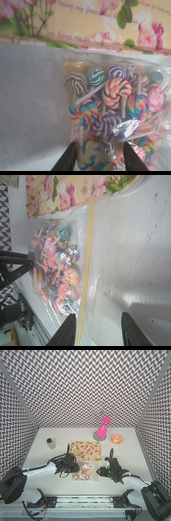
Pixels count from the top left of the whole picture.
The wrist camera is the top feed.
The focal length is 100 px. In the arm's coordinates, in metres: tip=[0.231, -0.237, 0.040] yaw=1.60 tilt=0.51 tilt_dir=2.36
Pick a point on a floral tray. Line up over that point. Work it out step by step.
Floral tray: at (83, 25)
Where the gripper would land: (91, 142)
Error right in the image: about -0.006 m
Error up in the image: about 0.104 m
Image right, in the arm's axes = (cos(yaw), sin(yaw)) = (cos(1.60), sin(1.60)) = (-0.029, 1.000)
Image up, in the arm's axes = (-sin(yaw), cos(yaw)) = (-1.000, -0.029)
Move = error right * image right + error up * image up = -0.006 * (-0.029, 1.000) + 0.104 * (-1.000, -0.029) = (-0.104, -0.009) m
Goal = tip + move = (0.231, -0.237) + (-0.104, -0.009) = (0.127, -0.246) m
Distance to move = sqrt((-0.104)^2 + (-0.009)^2) = 0.104 m
Lined up before the move (within 0.02 m)? 0.104 >= 0.02, so no
